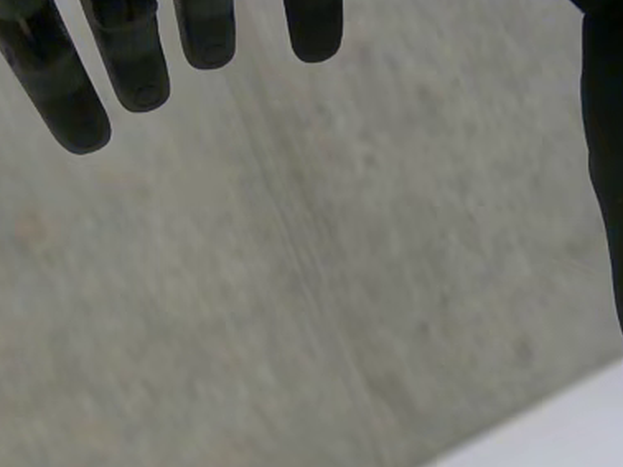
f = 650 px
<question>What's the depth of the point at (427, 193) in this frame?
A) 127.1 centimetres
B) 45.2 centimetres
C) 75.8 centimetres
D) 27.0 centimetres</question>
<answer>C</answer>
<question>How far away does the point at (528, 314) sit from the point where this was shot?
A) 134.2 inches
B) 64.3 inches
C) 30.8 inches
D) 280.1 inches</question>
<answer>C</answer>
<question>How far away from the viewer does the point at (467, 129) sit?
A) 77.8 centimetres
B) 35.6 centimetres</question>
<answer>A</answer>
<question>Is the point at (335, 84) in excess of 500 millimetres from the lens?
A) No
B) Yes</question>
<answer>B</answer>
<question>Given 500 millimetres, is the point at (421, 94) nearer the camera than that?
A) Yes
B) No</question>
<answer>B</answer>
